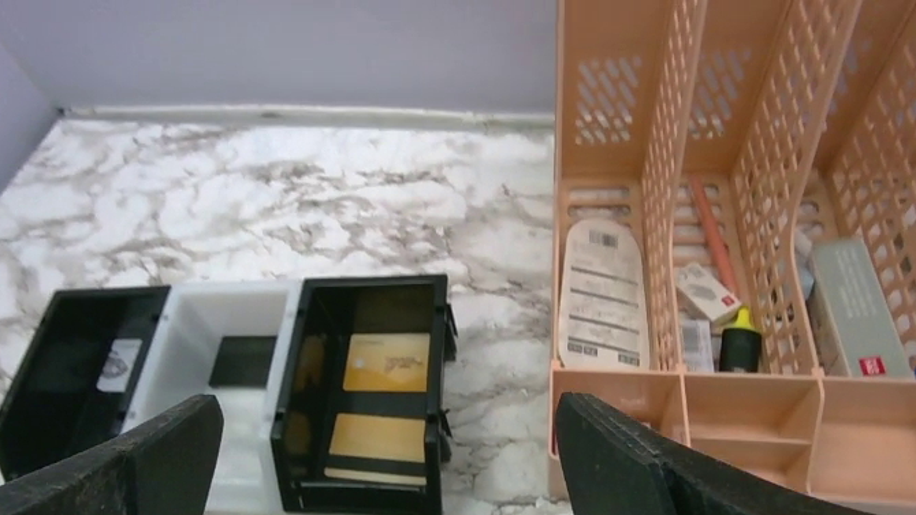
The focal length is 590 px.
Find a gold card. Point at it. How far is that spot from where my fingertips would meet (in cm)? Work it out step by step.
Where the fingertips would meet: pixel (388, 405), depth ~ 14.9 cm
Gold card: pixel (384, 355), depth ~ 52.4 cm
Ahead = object depth - fingertip depth = 52.4 - 14.9 = 37.5 cm
Right of the fingertips ~ -2.1 cm
Down from the fingertips ~ 0.3 cm
Distance = sqrt(ahead**2 + right**2 + down**2) = sqrt(37.5**2 + (-2.1)**2 + 0.3**2) = 37.6 cm
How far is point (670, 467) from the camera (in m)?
0.094
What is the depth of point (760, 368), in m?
0.451
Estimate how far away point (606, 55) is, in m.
0.471
